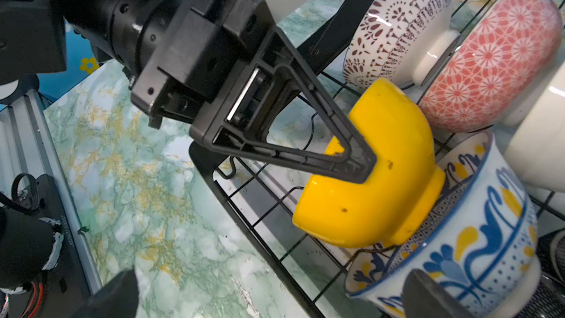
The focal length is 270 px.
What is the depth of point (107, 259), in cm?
28.0
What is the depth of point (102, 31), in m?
0.164
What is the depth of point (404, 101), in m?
0.156
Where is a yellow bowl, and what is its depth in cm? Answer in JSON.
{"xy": [385, 187], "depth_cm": 13.9}
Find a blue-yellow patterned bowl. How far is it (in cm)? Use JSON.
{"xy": [471, 242], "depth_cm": 11.4}
